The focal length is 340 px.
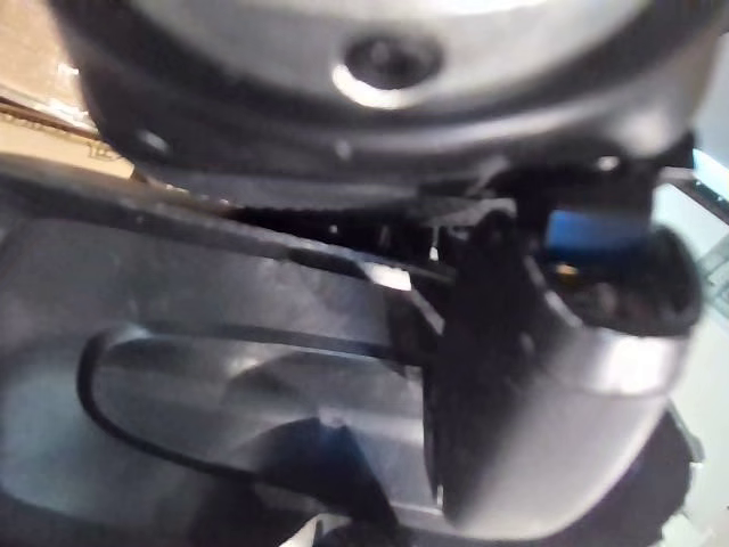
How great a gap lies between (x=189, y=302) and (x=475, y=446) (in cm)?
8.3

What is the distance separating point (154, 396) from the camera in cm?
9.6

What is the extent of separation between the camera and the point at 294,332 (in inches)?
4.02

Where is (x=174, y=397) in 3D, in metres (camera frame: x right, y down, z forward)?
(-0.059, 0.030, 0.097)

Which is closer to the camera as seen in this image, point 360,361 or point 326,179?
point 326,179

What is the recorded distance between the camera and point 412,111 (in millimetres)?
45

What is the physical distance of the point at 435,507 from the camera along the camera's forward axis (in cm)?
11.7

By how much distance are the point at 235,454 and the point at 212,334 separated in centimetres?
3.7

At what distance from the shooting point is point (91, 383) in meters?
0.091

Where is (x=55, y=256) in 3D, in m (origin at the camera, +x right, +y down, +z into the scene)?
(-0.086, -0.009, 0.089)

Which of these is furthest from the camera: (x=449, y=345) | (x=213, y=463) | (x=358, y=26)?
(x=213, y=463)

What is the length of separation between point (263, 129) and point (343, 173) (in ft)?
0.041

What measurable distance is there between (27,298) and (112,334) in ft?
0.068

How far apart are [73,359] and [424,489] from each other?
111mm

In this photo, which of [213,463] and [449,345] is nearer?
[449,345]

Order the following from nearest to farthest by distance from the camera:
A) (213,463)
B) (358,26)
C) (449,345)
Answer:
(358,26) → (449,345) → (213,463)

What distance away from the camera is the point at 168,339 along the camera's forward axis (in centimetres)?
9.6

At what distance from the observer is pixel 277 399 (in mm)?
103

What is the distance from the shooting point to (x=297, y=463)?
0.350 ft

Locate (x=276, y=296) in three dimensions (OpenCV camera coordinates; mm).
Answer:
(-31, 2, 100)

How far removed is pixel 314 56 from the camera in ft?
0.133

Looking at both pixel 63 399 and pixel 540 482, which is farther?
pixel 63 399
